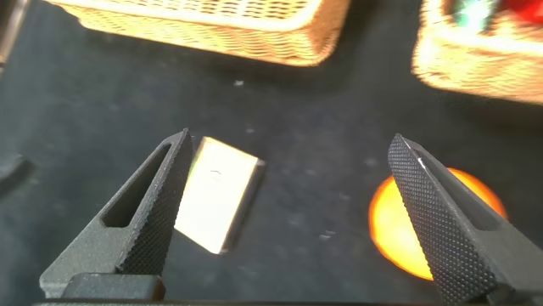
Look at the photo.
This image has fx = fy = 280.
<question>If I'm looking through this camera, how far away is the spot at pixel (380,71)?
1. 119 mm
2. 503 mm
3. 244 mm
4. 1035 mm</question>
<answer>3</answer>
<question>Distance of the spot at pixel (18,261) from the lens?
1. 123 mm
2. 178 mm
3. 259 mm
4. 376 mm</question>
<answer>4</answer>
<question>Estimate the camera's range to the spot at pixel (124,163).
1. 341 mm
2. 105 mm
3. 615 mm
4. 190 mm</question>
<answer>1</answer>
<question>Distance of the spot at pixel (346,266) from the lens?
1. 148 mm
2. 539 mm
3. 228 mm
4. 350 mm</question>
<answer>3</answer>
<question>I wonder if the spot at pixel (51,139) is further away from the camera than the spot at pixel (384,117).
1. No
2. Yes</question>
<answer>2</answer>
